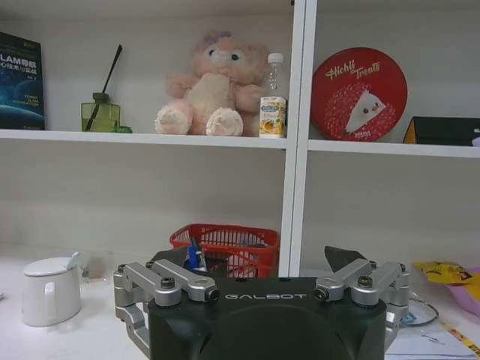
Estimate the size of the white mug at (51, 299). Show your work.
Physical size ≈ 11.6 cm
Opposite edges: (51, 258), (51, 324)
Size in pixels = 324 − 258 = 66 px
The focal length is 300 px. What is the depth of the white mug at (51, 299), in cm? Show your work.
Distance from the camera = focal length × physical size ÷ size in pixels = 300 × 11.6 ÷ 66 = 52.7 cm
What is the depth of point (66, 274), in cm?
52.5
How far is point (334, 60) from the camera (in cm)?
65.9
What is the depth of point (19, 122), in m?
0.791
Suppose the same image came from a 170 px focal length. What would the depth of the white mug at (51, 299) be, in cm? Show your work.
Distance from the camera = focal length × physical size ÷ size in pixels = 170 × 11.6 ÷ 66 = 29.9 cm
